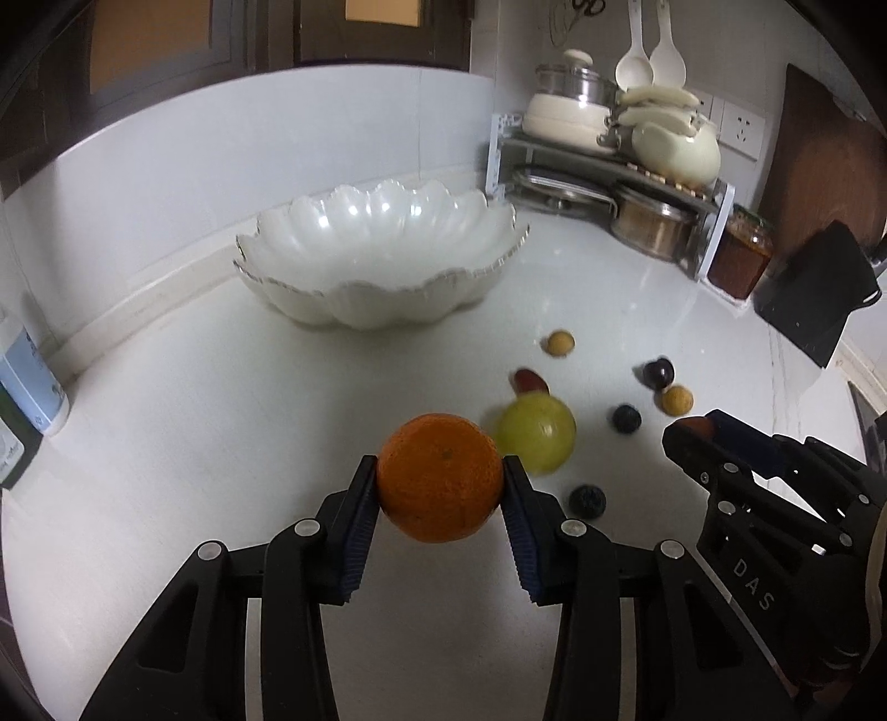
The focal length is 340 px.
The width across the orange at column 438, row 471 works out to 3.9 cm.
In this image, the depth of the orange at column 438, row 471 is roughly 9.8 cm.
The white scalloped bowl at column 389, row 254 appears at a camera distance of 37.3 cm.
